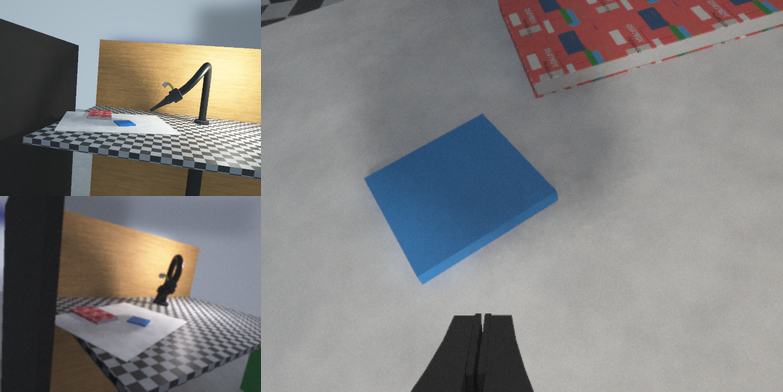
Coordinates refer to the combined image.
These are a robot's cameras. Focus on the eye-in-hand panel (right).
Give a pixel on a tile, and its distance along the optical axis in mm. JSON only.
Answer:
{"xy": [457, 195], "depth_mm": 283}

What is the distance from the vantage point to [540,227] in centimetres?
26.7

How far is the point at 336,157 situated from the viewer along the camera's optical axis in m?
0.340

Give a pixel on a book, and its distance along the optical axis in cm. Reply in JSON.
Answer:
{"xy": [622, 34], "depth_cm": 34.9}

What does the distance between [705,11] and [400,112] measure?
0.252 m

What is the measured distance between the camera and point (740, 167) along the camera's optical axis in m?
0.269

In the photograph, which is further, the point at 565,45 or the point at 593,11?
the point at 593,11

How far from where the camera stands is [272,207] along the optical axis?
31.8 cm

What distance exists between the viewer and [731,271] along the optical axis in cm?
23.0

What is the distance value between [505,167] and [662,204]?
10.0 cm

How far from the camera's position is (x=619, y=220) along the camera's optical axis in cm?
26.1

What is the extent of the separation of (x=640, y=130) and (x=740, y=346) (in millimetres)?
150

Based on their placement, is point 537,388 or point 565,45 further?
point 565,45

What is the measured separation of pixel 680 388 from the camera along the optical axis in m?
0.201

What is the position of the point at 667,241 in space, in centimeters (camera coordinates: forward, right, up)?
(24.7, 8.0, -2.5)

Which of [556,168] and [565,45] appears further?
[565,45]

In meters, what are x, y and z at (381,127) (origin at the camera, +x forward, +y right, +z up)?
(0.353, -0.110, 0.053)

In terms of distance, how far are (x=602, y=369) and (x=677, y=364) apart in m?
0.034

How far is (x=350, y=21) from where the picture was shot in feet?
1.552
